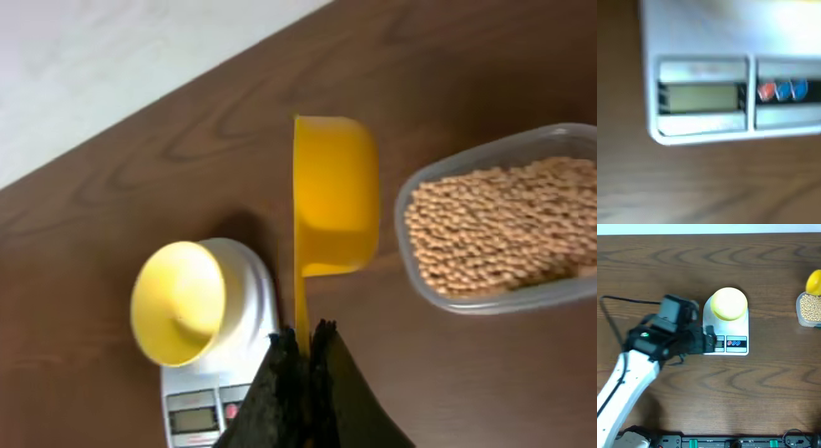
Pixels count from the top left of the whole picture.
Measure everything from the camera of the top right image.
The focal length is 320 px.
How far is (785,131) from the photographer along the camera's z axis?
262 mm

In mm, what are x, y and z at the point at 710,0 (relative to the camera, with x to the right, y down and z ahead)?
(2, -77, 225)

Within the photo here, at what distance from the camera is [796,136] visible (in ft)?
0.92

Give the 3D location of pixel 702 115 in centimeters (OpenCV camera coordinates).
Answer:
(-0.4, 0.3, 23.9)

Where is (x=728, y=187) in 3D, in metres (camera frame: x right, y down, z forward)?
(0.017, 0.064, 0.266)

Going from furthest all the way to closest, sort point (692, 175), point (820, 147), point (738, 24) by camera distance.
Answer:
1. point (820, 147)
2. point (692, 175)
3. point (738, 24)

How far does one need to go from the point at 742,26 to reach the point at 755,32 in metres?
0.01

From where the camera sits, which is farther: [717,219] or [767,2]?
[717,219]

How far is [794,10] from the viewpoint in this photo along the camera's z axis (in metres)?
0.25

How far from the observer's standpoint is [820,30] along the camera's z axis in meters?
0.26

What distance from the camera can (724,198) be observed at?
10.43 inches

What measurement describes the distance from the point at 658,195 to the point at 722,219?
0.197ft

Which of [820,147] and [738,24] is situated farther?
[820,147]

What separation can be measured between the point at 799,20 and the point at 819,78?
0.05m

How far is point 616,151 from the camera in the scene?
9.41 inches

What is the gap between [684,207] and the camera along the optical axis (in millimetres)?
256

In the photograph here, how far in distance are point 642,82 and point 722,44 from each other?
0.215 feet

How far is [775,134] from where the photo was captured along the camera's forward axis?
0.26 m

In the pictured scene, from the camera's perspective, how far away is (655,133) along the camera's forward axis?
0.757ft

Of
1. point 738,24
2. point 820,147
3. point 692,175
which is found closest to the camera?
point 738,24

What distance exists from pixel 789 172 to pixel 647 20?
0.17m

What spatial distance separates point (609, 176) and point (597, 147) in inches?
0.92

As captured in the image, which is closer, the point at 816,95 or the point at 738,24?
the point at 738,24
